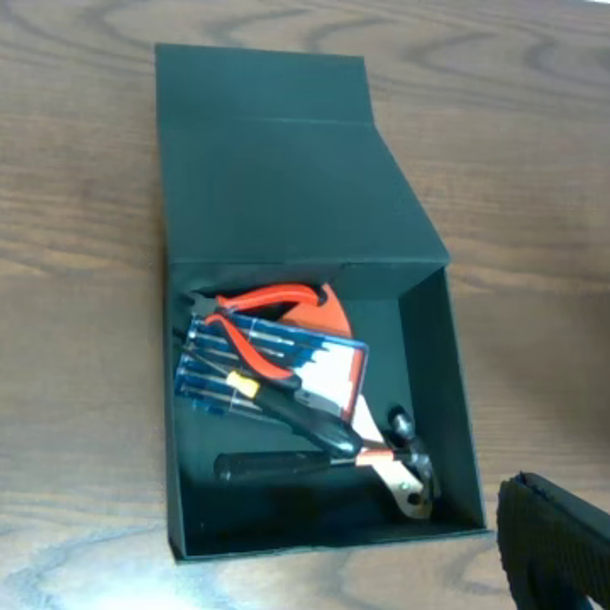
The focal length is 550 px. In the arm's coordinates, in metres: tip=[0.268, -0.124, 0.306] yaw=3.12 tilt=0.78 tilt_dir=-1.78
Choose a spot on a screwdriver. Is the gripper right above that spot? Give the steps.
Screwdriver: at (317, 424)
Where the gripper would land: (149, 485)
Offset right in the image ≈ 0.099 m
Offset up in the image ≈ 0.038 m
Image right, in the arm's axes = (cos(yaw), sin(yaw)) = (cos(3.12), sin(3.12)) = (-1.000, 0.022)
Image up, in the arm's axes = (-sin(yaw), cos(yaw)) = (-0.022, -1.000)
Move = offset right * image right + offset up * image up = 0.099 * (-1.000, 0.022) + 0.038 * (-0.022, -1.000) = (-0.100, -0.036) m
New position = tip + move = (0.268, -0.124) + (-0.100, -0.036) = (0.168, -0.160) m
Distance to move = sqrt((-0.100)^2 + (-0.036)^2) = 0.106 m
Lined up (within 0.02 m)? 0.106 >= 0.02, so no
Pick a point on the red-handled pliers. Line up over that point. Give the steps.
Red-handled pliers: at (212, 307)
Where the gripper would land: (149, 485)
Offset right in the image ≈ 0.037 m
Offset up in the image ≈ 0.124 m
Image right, in the arm's axes = (cos(yaw), sin(yaw)) = (cos(3.12), sin(3.12)) = (-1.000, 0.022)
Image up, in the arm's axes = (-sin(yaw), cos(yaw)) = (-0.022, -1.000)
Move = offset right * image right + offset up * image up = 0.037 * (-1.000, 0.022) + 0.124 * (-0.022, -1.000) = (-0.040, -0.123) m
New position = tip + move = (0.268, -0.124) + (-0.040, -0.123) = (0.228, -0.247) m
Distance to move = sqrt((-0.040)^2 + (-0.123)^2) = 0.129 m
Already lined up (within 0.02 m)? 0.129 >= 0.02, so no
